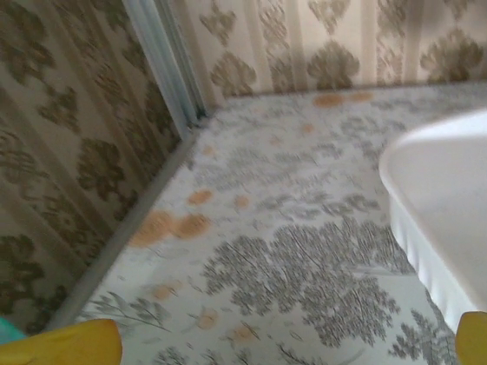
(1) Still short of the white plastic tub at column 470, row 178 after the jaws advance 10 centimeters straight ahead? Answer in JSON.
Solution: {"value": true}
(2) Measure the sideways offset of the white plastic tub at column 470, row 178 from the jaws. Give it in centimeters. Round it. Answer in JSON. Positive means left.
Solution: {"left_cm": -15}
